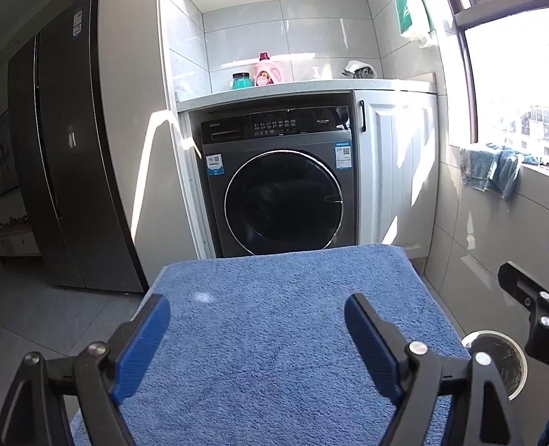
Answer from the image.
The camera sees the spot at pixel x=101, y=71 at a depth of 0.75 m.
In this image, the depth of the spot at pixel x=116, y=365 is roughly 0.06 m.
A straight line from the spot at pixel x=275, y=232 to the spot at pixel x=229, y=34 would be 1.31 m long.
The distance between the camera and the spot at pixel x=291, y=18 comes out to 1.24 m.
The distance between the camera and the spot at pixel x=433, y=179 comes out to 0.99 m.
